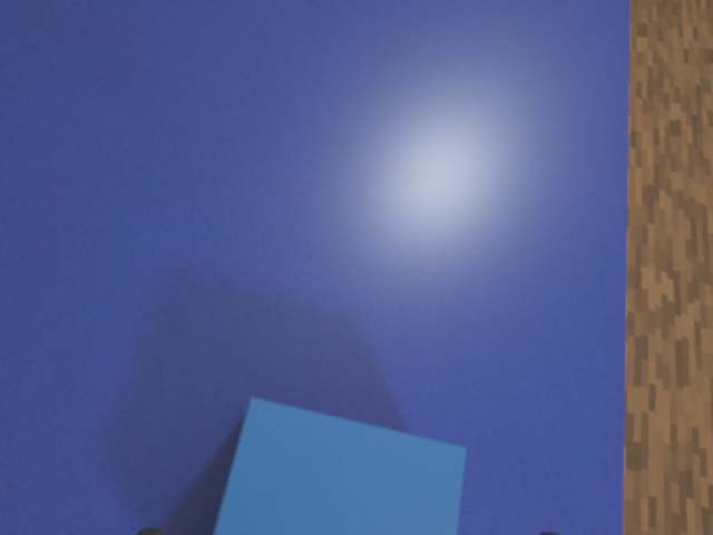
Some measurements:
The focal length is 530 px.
What depth would a depth sensor at the camera report for the spot at pixel (173, 273)? No need to be exact.
10 inches
Depth of the box at (337, 477) from the viewer? No need to be exact.
7 inches
Quick one: depth of the spot at pixel (492, 496)? No need to be exact.
10 inches
Let me know the depth of the spot at pixel (432, 227). No need to be exact.
12 inches
If you stretched a string from the spot at pixel (520, 8) straight to the box at (337, 477), how long would it be? No need to be exact.
14 inches
Could you figure out which of the spot at pixel (520, 8) and the spot at pixel (77, 504) is farther away?
the spot at pixel (520, 8)
depth from camera for the spot at pixel (171, 237)
No need to be exact.
10 inches
how far is the spot at pixel (171, 237) from the spot at pixel (77, 504) in real life
No need to be exact.
5 inches
